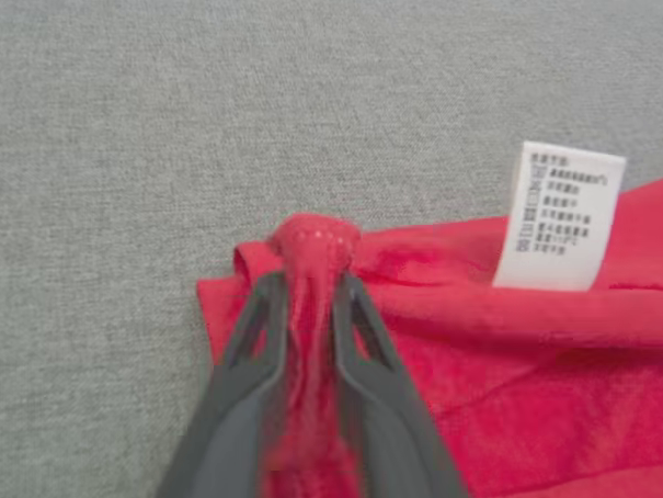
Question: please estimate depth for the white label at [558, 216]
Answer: Roughly 12.0 centimeters

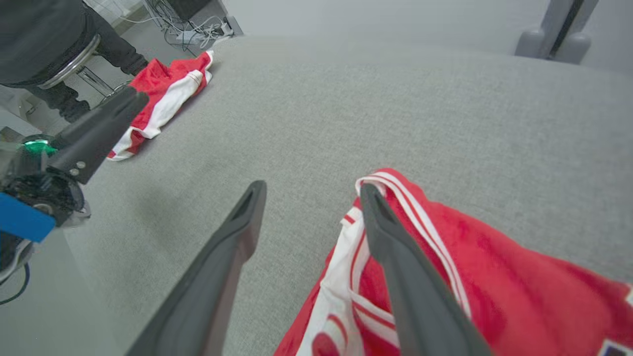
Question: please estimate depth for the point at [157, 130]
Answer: Roughly 37.3 centimeters

